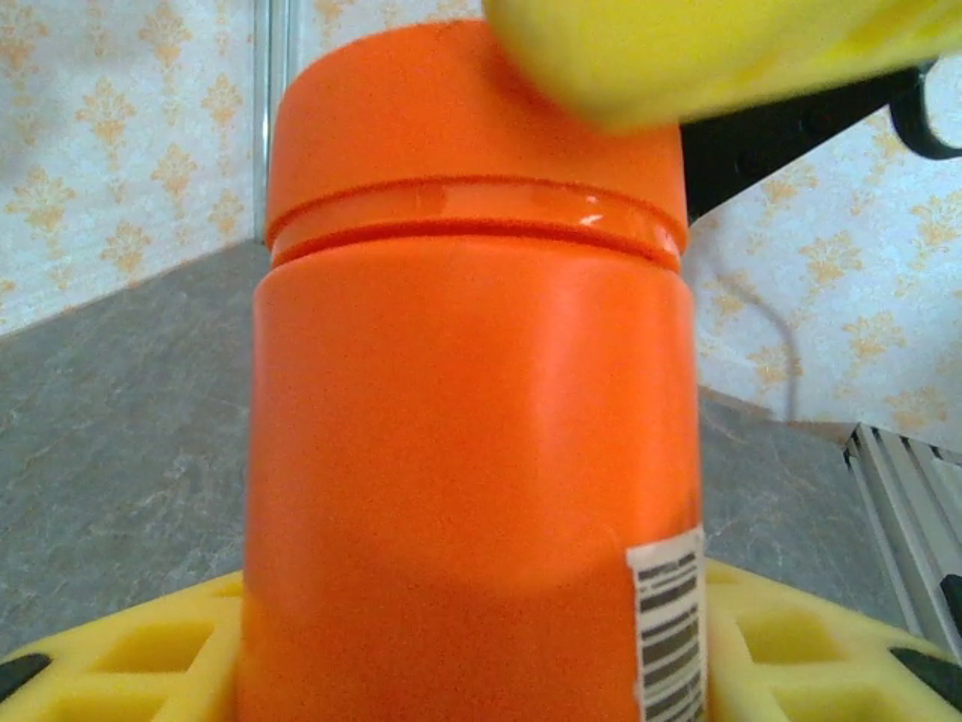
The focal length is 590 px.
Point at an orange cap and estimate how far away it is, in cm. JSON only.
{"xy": [409, 136], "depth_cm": 5.1}
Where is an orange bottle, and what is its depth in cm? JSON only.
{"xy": [475, 444], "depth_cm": 4.8}
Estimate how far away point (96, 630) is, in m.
0.07
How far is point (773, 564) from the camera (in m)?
0.43
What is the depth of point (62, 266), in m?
0.52
